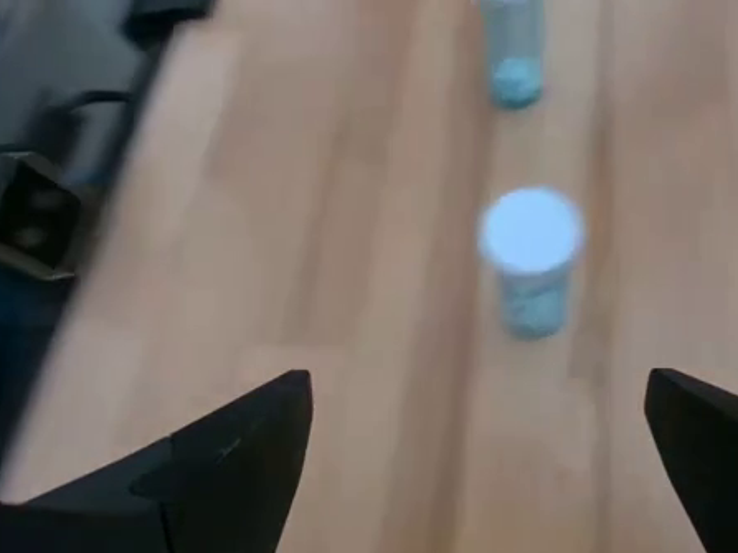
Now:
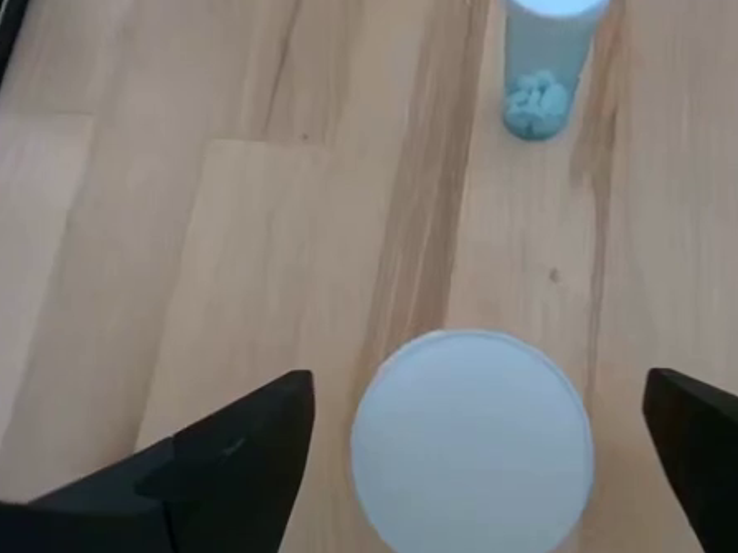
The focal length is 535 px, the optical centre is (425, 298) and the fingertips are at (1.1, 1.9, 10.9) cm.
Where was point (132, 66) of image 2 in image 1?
[181, 280]
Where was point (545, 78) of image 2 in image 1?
[539, 286]
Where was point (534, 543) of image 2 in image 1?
out of view
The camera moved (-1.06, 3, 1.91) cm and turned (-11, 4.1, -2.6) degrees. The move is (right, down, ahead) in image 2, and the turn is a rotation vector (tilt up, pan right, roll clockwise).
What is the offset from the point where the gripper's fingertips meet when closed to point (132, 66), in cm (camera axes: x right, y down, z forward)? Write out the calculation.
Same point in image 1: (181, 280)
Lens distortion: small
With the camera's turn undone = (181, 280) rotated by (11, -4.1, 2.6) degrees = (129, 160)
Disparity in y = 160 − 66 = 94 px
Pixels from centre = 160 − 298 = -138 px
Depth = (focal length × move down − pixels from centre × move ahead) / disparity = (535 × 3 − (-138) × 1.91) / 94 = (1605 − (-263.58)) / 94 = 1868.58 / 94 = 19.9 cm
Right of the camera ≈ -11.1 cm
Down from the camera ≈ -8.7 cm
Offset = (right, down, depth) − fingertips = (-11.1, -8.7, 19.9) − (1.1, 1.9, 10.9) = (-12.2, -10.6, 9.0) cm
Between the fingers? no
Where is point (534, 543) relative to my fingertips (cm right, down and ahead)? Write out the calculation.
Same point in image 1: out of view, so can't triangulate
Estimated depth ≈ 9.3 cm
Right of the camera = (x − centre x) × depth / focal length = (534 − 425) × 9.3 / 535 = 1.9 cm
Down from the camera = (y − centre y) × depth / focal length = (543 − 298) × 9.3 / 535 = 4.3 cm
Offset = (right, down, depth) − fingertips = (1.9, 4.3, 9.3) − (1.1, 1.9, 10.9) = (0.8, 2.4, -1.6) cm
Between the fingers? maybe
